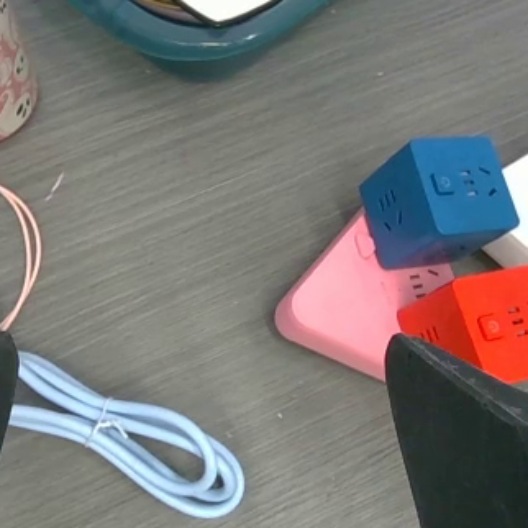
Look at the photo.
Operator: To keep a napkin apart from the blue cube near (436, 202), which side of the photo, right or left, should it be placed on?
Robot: Left.
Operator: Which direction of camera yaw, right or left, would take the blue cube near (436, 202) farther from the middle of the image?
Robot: Left.
